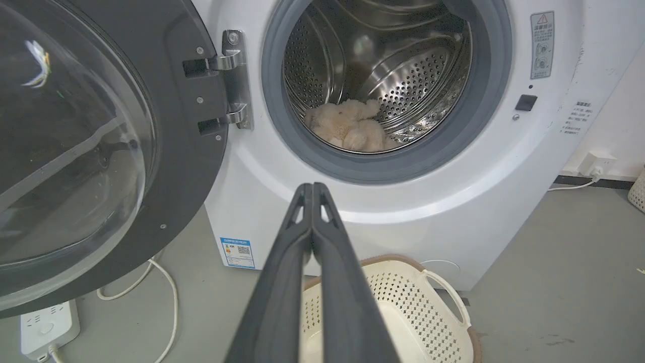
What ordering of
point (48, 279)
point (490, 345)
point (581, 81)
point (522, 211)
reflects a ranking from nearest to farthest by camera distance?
point (48, 279) < point (581, 81) < point (522, 211) < point (490, 345)

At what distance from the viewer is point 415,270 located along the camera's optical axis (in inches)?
19.69

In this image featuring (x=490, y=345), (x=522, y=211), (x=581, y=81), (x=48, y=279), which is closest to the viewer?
(x=48, y=279)

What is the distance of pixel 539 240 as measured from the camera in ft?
2.470

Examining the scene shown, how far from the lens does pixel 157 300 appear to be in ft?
1.898

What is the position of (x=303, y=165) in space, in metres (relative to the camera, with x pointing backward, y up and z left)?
(-0.442, 0.018, 0.028)

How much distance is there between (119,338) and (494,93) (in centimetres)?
83.6

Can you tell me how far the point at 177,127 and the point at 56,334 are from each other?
0.563 metres

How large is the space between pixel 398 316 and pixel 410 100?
1.893ft

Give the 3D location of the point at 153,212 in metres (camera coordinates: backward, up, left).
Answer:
(-0.339, -0.052, 0.229)

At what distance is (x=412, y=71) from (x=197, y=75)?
59.9cm

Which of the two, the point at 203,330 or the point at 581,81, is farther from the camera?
the point at 203,330

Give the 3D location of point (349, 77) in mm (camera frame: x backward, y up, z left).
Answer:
(-709, 285, -91)

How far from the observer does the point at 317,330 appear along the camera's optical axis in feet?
1.664

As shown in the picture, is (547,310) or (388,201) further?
(547,310)

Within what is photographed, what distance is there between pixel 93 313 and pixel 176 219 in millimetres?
442

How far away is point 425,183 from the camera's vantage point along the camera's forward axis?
434 millimetres

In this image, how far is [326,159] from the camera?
0.440 metres

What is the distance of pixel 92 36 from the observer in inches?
8.62

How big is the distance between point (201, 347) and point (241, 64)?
1.822ft

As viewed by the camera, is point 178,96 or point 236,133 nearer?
point 178,96

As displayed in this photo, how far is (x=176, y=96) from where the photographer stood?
288 millimetres

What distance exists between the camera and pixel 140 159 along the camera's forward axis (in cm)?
23.3
